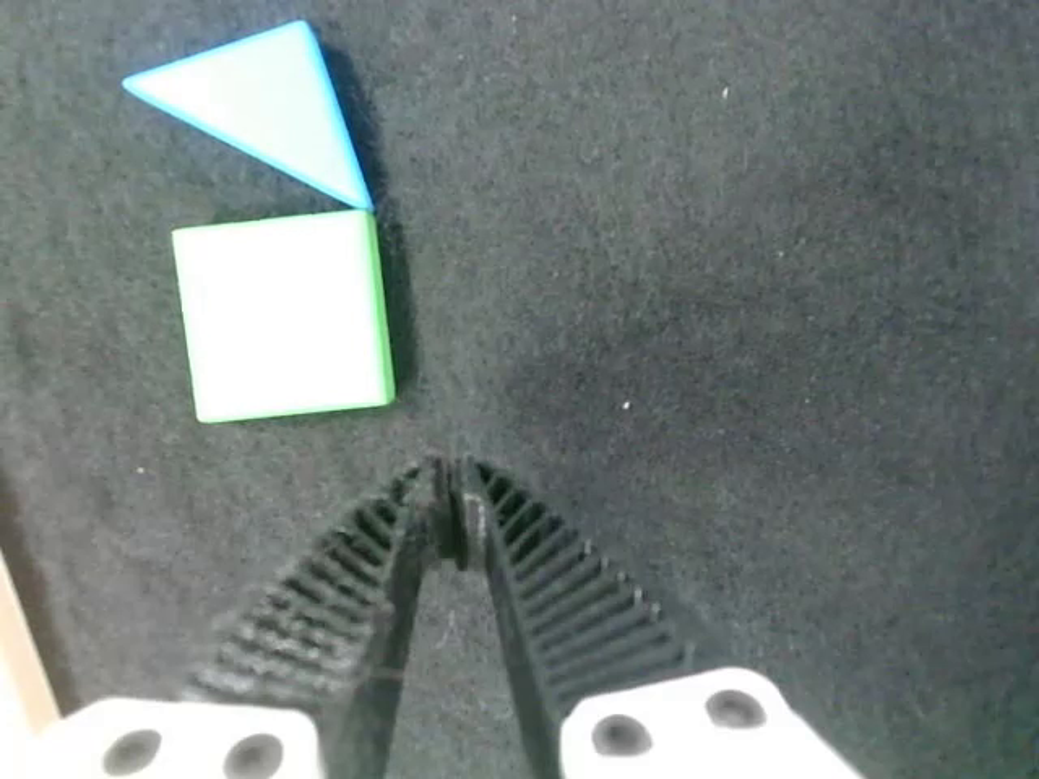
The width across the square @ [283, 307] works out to 0.036m.
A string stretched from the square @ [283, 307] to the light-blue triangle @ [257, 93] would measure 0.037m.
